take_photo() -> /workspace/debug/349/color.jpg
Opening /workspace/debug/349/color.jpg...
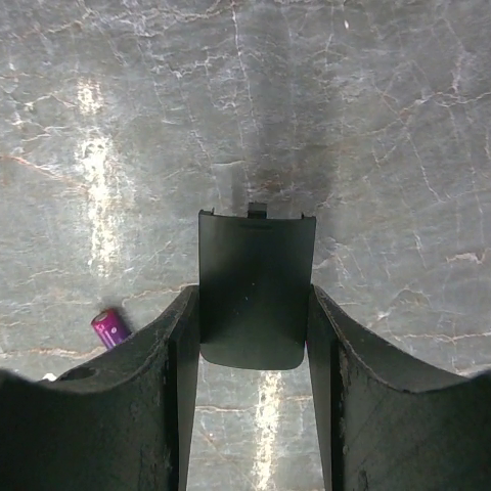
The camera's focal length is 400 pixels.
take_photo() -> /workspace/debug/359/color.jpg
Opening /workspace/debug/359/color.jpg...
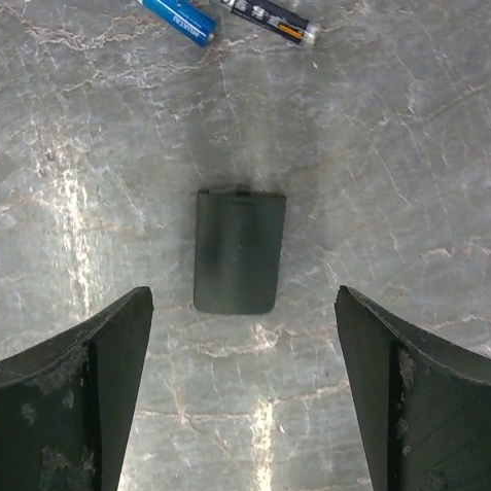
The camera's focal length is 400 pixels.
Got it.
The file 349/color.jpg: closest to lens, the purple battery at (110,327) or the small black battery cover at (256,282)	the small black battery cover
